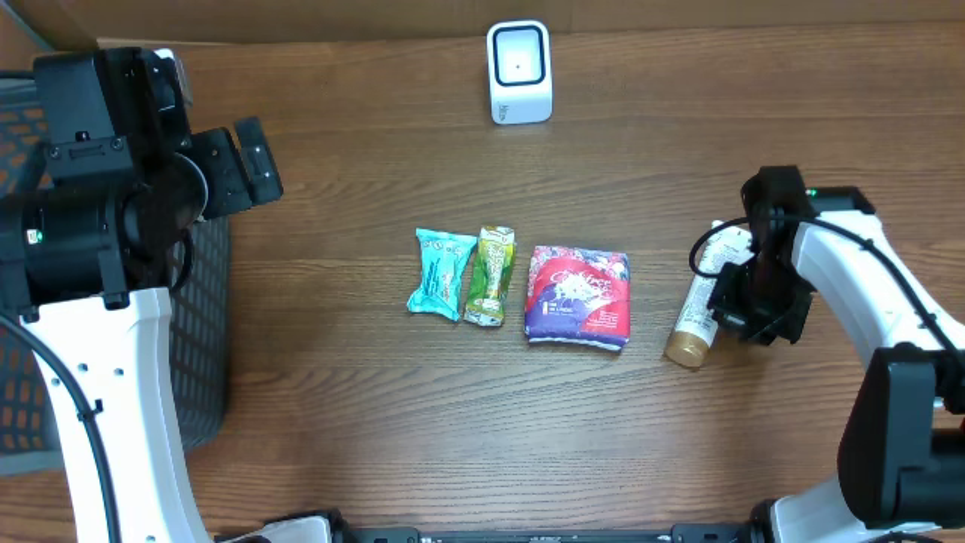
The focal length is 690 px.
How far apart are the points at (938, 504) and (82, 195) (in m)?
0.547
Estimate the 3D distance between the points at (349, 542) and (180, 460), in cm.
35.7
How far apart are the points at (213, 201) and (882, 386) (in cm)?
49.4
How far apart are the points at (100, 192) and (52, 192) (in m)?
0.029
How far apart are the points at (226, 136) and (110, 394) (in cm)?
23.5
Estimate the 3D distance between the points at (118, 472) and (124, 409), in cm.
3.4
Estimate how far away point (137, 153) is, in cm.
41.2
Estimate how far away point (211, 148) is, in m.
0.530
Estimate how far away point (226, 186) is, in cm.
53.9
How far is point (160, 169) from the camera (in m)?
0.456
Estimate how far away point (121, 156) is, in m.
0.407
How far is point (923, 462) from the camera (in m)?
0.438
